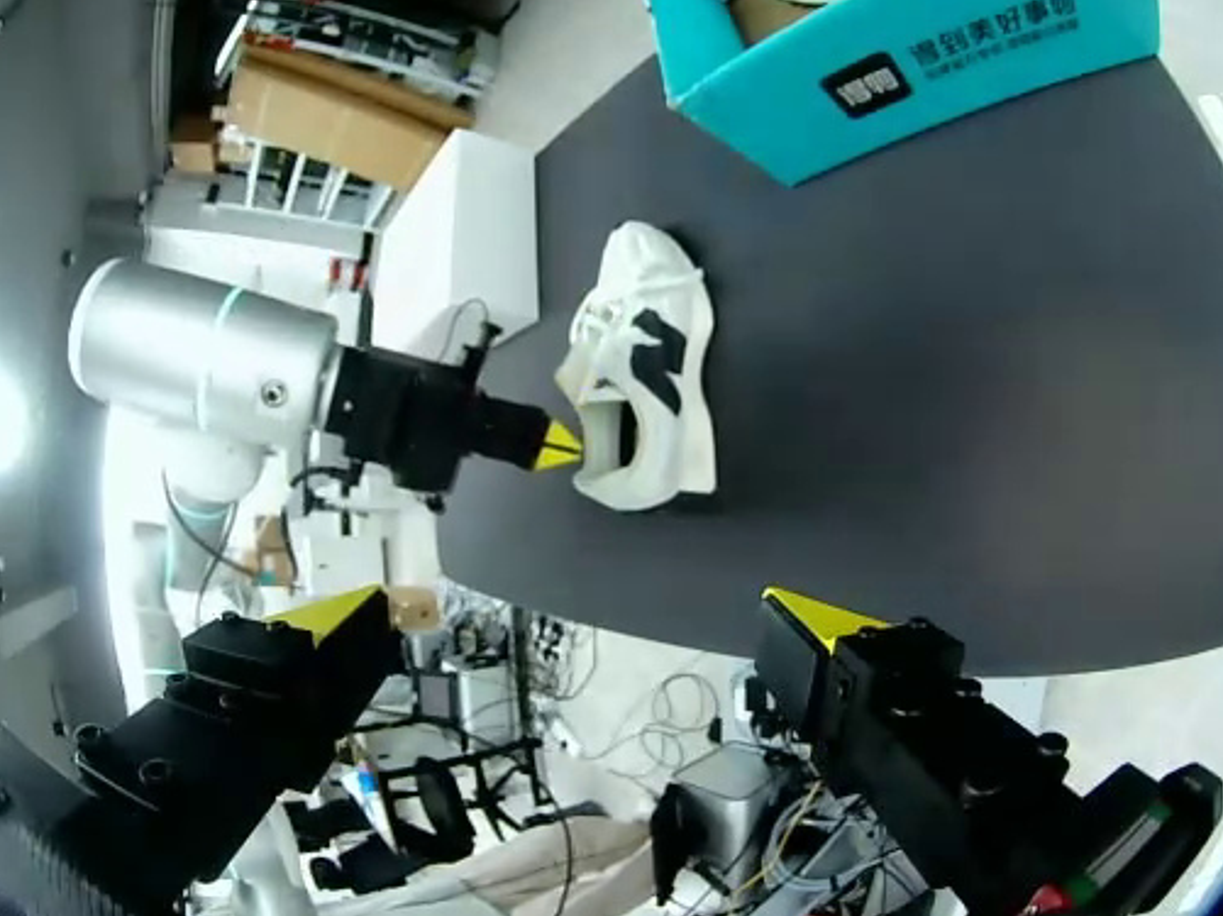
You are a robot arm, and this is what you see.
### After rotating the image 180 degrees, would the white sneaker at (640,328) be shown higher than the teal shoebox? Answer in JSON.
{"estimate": "yes"}

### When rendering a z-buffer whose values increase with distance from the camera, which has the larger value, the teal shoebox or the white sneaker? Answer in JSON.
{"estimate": "the white sneaker"}

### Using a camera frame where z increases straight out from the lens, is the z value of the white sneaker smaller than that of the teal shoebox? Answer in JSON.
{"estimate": "no"}

